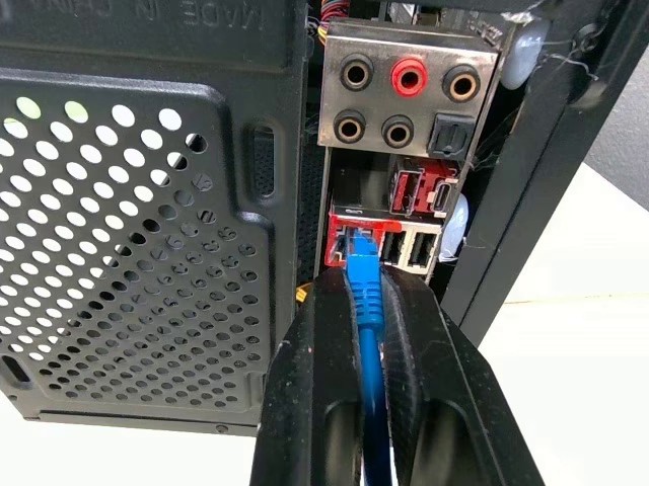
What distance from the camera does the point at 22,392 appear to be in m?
0.168

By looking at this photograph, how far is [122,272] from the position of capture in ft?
0.396

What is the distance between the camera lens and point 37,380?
0.160 meters

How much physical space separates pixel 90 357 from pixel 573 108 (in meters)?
0.171

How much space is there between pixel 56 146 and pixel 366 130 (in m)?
0.073

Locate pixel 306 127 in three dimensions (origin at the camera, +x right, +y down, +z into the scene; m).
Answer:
(-0.003, -0.027, 0.095)

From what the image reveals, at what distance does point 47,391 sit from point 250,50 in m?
0.166

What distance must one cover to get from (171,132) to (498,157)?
7.6 centimetres

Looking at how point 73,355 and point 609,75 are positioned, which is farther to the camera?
point 73,355

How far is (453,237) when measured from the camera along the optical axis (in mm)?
114

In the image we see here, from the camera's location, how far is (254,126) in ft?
0.300

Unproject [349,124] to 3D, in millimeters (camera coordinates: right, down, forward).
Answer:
(7, -27, 93)

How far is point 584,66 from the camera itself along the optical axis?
0.259 ft

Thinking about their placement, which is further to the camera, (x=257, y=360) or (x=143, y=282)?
(x=257, y=360)

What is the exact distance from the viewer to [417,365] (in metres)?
0.060

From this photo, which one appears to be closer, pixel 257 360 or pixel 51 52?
pixel 51 52

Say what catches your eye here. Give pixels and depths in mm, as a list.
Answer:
- port [338,246]: 117 mm

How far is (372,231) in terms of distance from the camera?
11.3cm
